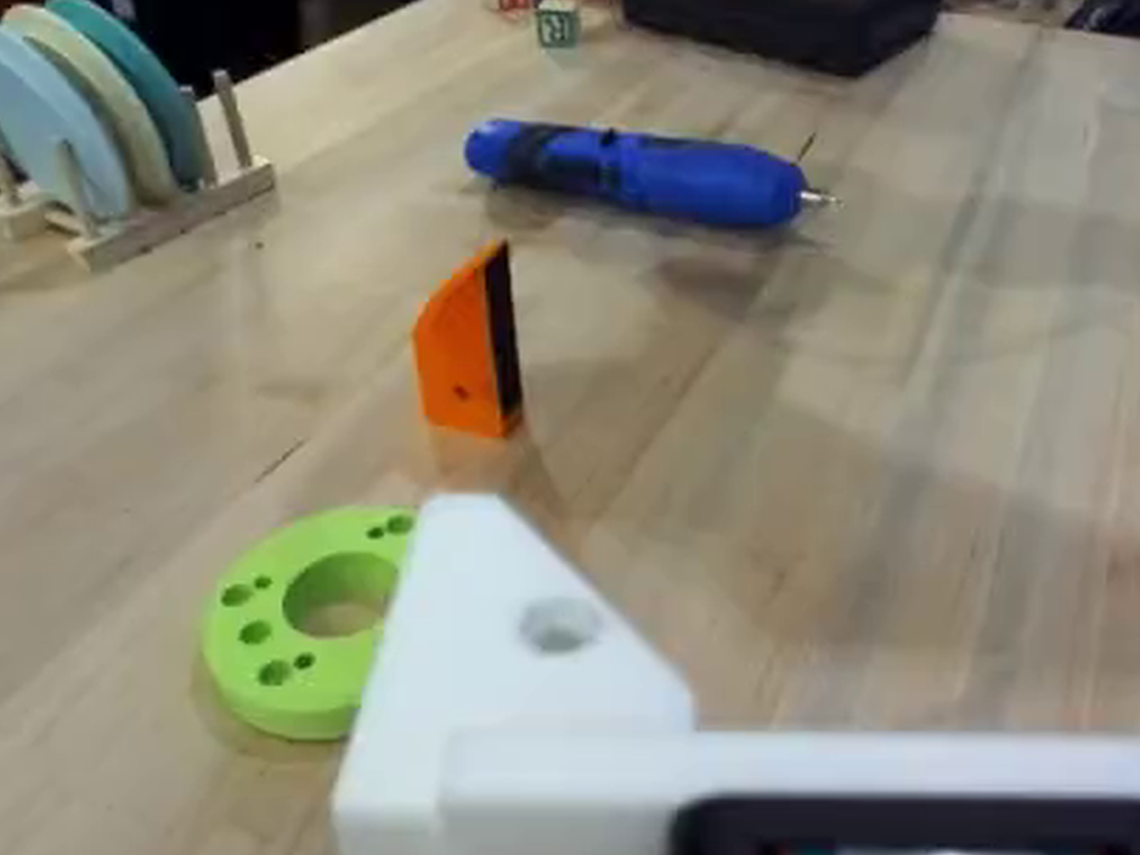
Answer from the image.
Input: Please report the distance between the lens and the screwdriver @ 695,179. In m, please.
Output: about 0.573 m
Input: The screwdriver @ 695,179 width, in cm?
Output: about 4.2 cm
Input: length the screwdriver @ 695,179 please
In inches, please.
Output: about 8.7 in
